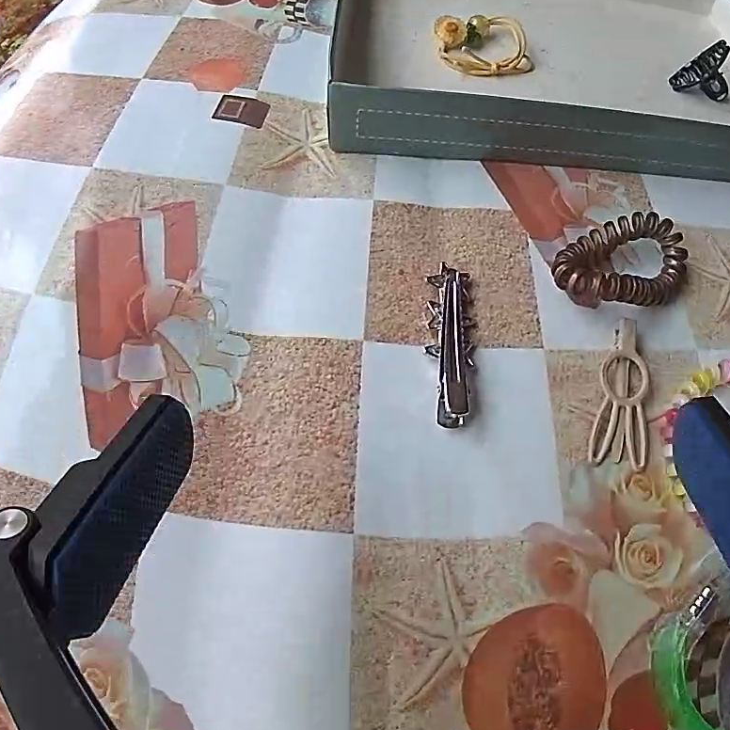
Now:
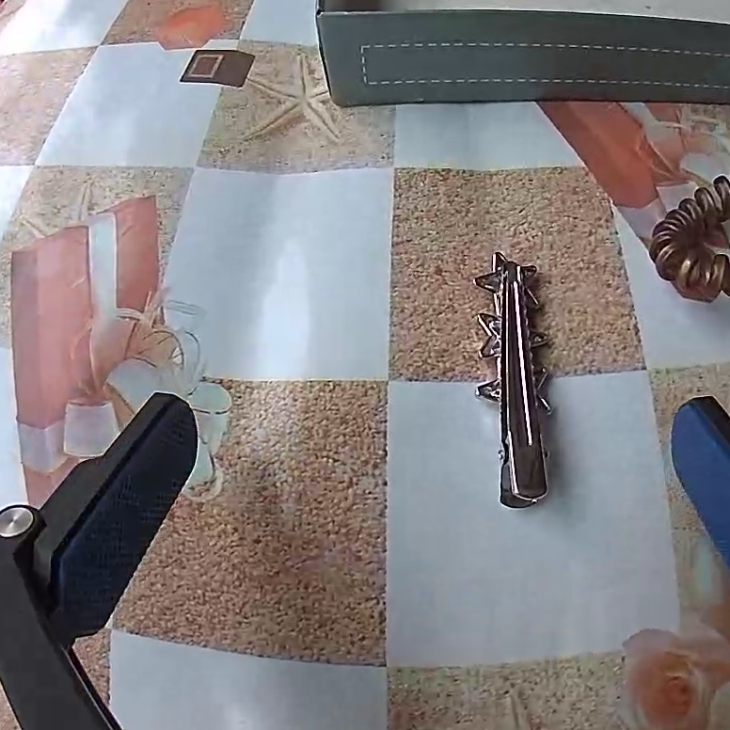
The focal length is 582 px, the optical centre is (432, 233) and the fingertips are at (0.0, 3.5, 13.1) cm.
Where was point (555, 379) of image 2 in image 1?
[478, 349]
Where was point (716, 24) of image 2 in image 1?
[618, 114]
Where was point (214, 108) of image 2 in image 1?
[239, 142]
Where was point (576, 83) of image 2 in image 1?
[511, 149]
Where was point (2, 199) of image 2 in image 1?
[63, 190]
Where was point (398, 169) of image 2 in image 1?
[376, 201]
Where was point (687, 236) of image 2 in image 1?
[578, 260]
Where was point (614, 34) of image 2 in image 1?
[543, 115]
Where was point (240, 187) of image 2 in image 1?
[259, 203]
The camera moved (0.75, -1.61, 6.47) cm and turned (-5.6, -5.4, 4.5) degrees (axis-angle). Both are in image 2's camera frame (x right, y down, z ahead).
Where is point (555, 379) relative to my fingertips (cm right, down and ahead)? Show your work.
In image 1: (478, 349)
Lens distortion: small
Corrected for the turn = (478, 349) rotated by (5.6, 5.4, -4.5) degrees = (539, 286)
Parallax in y = 286 - 379 = -93 px
Pixels from centre = 286 - 233 = 53 px
Depth = (focal length * move down - pixels from centre * move ahead) / parallax = (582 * (-1.61) - 53 * 6.47) / (-93) = (-937.02 - 342.91) / (-93) = -1279.93 / (-93) = 13.8 cm
Right of the camera ~ 3.0 cm
Down from the camera ~ 3.6 cm
Offset = (right, down, depth) - fingertips = (3.0, 3.6, 13.8) - (0.0, 3.5, 13.1) = (3.0, 0.1, 0.7) cm
Would closing now pinch that exact spot? maybe
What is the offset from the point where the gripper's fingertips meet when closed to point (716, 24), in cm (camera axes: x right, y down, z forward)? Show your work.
In image 1: (618, 114)
Lens distortion: too large to triangulate
Depth by eye ~ 16.1 cm
Right of the camera ~ 9.0 cm
Down from the camera ~ -6.6 cm
Offset = (right, down, depth) - fingertips = (9.0, -6.6, 16.1) - (0.0, 3.5, 13.1) = (9.0, -10.1, 3.0) cm
Would closing now pinch that exact spot? no
